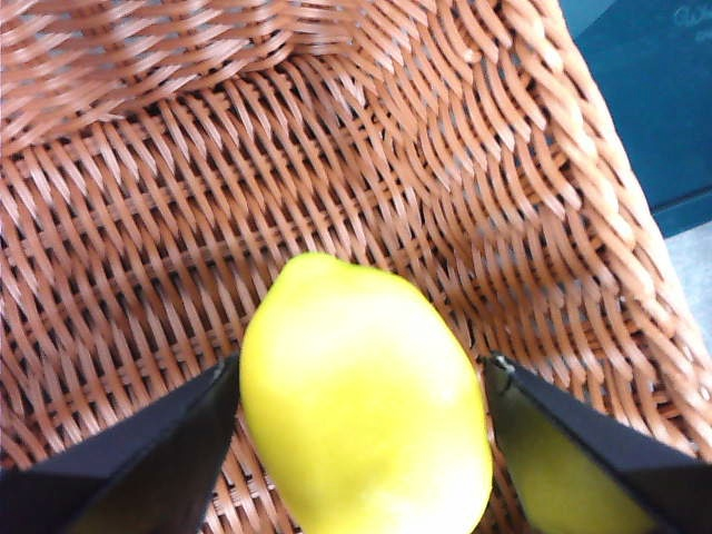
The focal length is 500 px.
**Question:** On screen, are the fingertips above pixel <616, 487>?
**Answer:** yes

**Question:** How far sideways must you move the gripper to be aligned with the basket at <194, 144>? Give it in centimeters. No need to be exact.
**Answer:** 6 cm to the left

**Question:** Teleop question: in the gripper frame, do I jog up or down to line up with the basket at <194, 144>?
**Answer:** up

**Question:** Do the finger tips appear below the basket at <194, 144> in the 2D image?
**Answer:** yes

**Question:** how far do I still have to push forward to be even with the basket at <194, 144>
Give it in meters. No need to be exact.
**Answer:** 0.06 m

